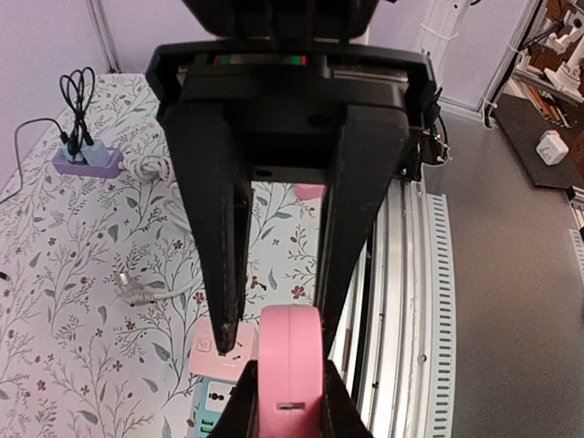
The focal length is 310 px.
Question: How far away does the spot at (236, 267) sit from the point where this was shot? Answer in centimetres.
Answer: Roughly 12 cm

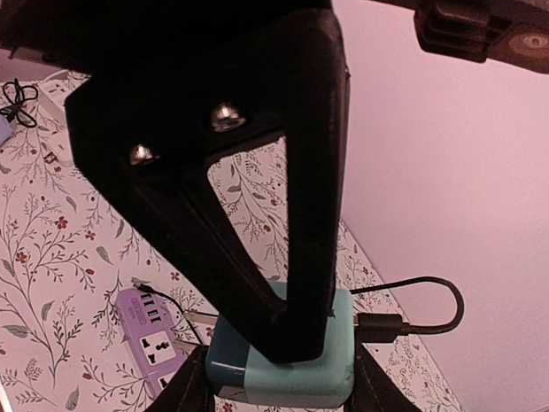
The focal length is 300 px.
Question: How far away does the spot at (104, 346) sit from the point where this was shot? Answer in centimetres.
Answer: Roughly 29 cm

